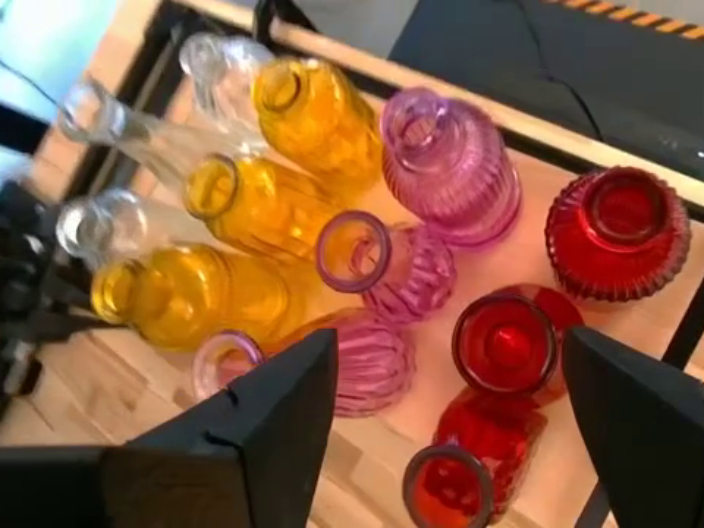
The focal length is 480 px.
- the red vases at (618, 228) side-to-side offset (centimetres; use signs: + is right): 6.5
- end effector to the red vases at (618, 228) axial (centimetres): 6.8
